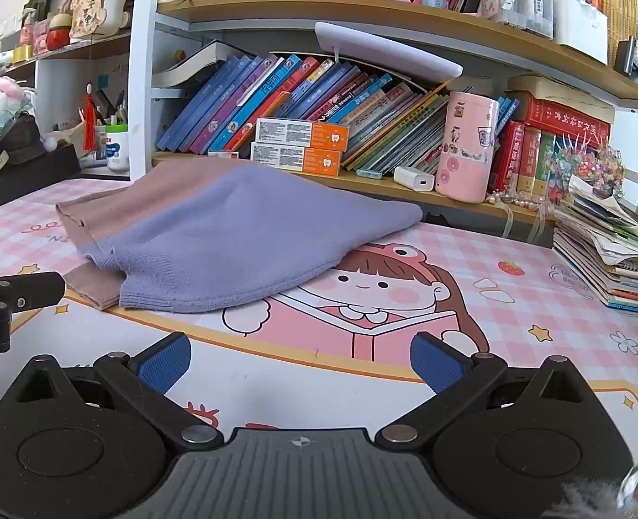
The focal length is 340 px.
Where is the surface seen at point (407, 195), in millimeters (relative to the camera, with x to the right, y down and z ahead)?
(138, -97, 512)

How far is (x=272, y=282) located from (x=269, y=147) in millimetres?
323

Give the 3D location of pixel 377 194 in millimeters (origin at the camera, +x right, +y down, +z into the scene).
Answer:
(97, -106, 551)

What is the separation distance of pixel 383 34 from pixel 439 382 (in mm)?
604

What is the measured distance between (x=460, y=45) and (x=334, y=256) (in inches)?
18.91

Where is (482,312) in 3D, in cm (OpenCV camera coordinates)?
(15.1, 4.9, 28.7)

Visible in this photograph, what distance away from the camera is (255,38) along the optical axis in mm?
597

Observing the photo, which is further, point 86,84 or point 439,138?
point 86,84

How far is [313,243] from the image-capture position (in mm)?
339

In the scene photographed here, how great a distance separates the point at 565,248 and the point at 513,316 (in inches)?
10.13

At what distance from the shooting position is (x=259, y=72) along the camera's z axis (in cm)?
53.6

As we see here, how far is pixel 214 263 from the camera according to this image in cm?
28.5

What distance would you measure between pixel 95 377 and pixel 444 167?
20.49 inches

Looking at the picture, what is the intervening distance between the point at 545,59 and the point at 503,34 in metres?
0.12

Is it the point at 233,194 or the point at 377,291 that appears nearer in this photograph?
the point at 377,291

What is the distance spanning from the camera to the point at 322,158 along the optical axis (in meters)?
0.52

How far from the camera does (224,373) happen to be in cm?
19.4

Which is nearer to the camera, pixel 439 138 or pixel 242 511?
pixel 242 511

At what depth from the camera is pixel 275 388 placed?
7.42 inches

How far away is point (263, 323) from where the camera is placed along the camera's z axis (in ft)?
0.80

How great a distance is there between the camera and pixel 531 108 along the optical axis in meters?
0.49

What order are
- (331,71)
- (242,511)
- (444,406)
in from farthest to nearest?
(331,71) > (444,406) > (242,511)

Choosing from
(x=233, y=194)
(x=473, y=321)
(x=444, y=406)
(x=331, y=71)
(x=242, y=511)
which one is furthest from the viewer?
(x=331, y=71)
